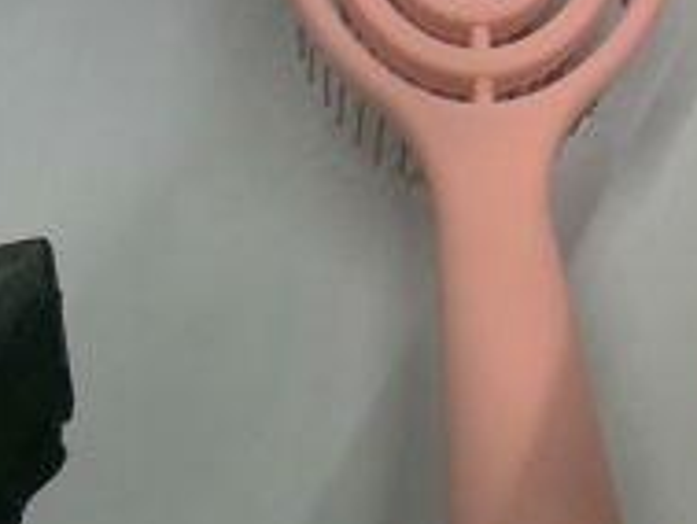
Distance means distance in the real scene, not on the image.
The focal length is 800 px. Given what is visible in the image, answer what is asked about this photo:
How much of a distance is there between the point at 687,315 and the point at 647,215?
0.022 meters

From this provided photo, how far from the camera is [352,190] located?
0.549 feet

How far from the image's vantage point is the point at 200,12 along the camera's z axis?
0.610 ft

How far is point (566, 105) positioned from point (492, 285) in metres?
0.036

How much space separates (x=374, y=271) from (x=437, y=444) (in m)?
0.036

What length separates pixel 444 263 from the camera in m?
0.132

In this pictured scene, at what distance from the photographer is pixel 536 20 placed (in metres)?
0.150

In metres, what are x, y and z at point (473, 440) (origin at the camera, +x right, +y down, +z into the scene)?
(0.016, 0.023, 0.102)

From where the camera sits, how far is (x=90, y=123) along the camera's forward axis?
0.178 meters

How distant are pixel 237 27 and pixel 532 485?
127mm

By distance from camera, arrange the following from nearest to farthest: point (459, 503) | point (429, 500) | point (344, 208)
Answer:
point (459, 503)
point (429, 500)
point (344, 208)

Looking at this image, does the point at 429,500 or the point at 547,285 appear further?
the point at 429,500

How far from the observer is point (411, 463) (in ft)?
0.481

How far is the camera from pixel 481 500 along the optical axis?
0.098 metres

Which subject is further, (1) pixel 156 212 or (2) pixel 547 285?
(1) pixel 156 212

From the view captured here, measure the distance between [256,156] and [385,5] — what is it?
44 millimetres

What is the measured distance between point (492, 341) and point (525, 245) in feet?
0.063

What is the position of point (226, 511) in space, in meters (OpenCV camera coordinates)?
(-0.023, 0.046, 0.146)

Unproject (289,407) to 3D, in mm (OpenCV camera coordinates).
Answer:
(-11, 28, 152)

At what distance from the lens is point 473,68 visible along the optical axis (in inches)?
5.54

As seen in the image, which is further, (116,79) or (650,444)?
(116,79)

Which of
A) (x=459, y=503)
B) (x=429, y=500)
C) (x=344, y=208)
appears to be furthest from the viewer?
(x=344, y=208)

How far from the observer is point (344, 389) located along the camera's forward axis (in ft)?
0.500
